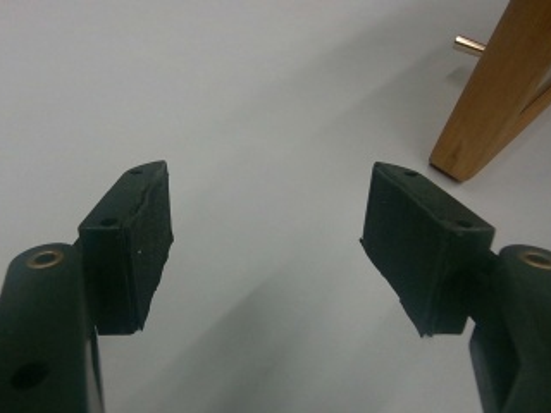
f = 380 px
Where along the depth axis is point (524, 362), counting from the camera in inches? Leave out the unit.
2.3
Which one is farther, camera-wise: point (326, 19) or point (6, 50)?
point (326, 19)
Tell me the distance between the camera and point (484, 195). Answer in inches. Leave out the unit.
7.6
Does point (441, 317) sit beyond the 1.5 inches mark from the camera?
Yes.
Which one is closer up, point (395, 345) or point (197, 160)?
point (395, 345)
Using depth, how far is point (6, 50) from point (197, 160) in inches? Leave out the unit.
6.6
Distance from point (395, 345) to point (484, 195) in inches? Leave out the unit.
3.8
